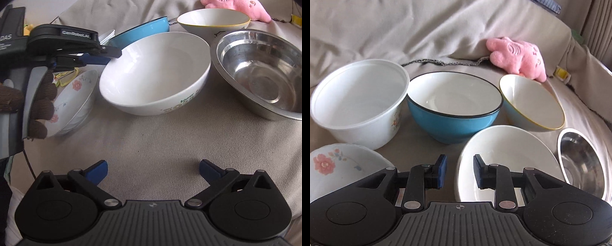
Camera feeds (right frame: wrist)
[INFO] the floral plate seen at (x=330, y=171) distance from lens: 0.14 m
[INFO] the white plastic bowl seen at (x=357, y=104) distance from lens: 0.24 m
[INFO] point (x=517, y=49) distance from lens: 0.45 m
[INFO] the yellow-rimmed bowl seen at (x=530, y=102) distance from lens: 0.34 m
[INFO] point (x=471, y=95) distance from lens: 0.27 m
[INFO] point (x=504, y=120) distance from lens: 0.32 m
